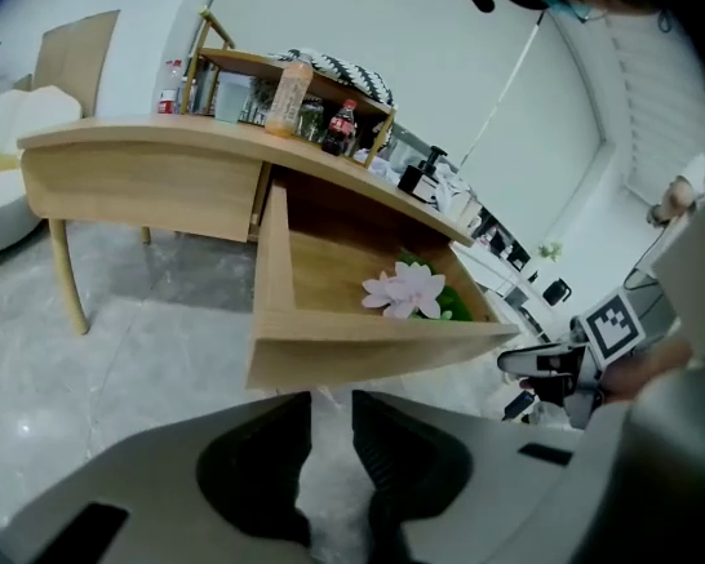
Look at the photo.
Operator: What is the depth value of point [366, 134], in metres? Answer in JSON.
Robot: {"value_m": 0.762}
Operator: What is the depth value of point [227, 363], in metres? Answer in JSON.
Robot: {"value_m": 0.387}
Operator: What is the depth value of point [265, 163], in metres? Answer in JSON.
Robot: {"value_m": 0.199}
